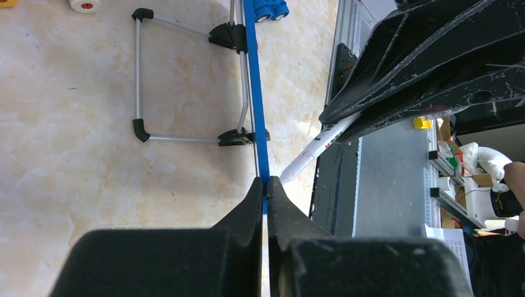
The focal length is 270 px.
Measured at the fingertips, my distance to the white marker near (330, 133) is 5 centimetres.
